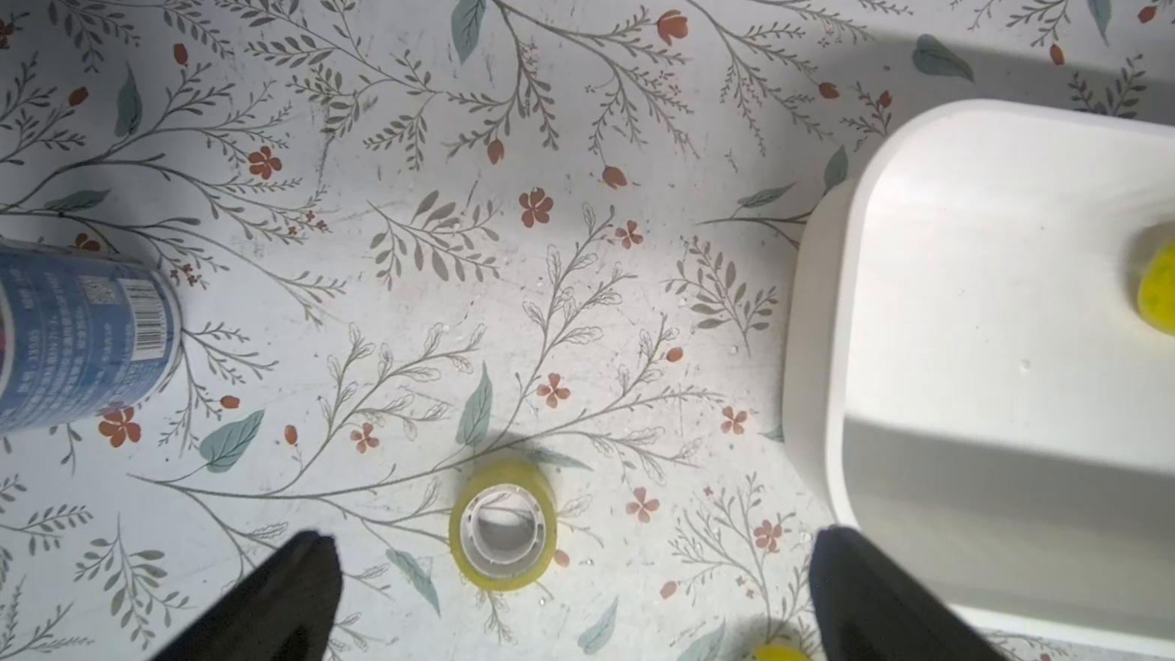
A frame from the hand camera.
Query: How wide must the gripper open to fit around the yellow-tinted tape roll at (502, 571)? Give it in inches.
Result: 1.8 inches.
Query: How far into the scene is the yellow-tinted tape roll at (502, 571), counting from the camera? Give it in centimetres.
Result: 21.4 centimetres.
